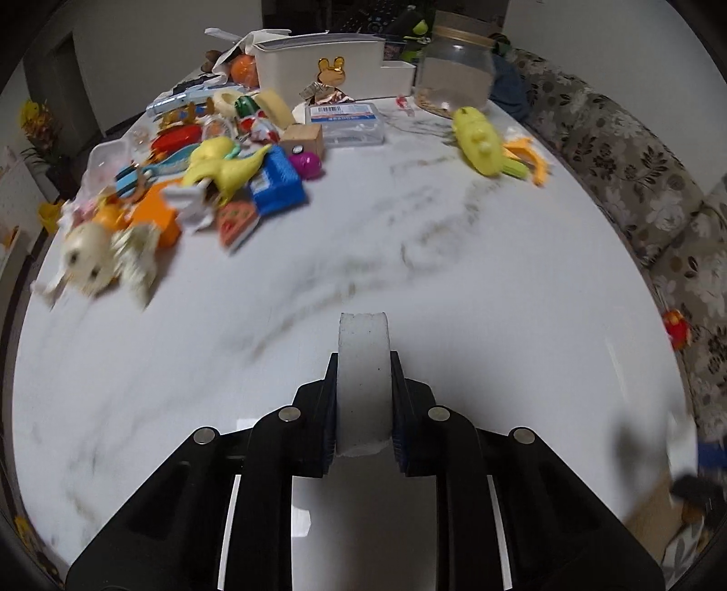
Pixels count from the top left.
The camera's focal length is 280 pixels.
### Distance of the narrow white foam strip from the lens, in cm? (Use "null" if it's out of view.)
9.8 centimeters.

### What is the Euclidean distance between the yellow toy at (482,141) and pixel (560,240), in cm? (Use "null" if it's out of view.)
12.7 centimeters.

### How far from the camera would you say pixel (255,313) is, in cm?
17.3 centimeters.

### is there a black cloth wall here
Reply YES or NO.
NO.

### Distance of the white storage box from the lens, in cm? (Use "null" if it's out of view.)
27.8 centimeters.

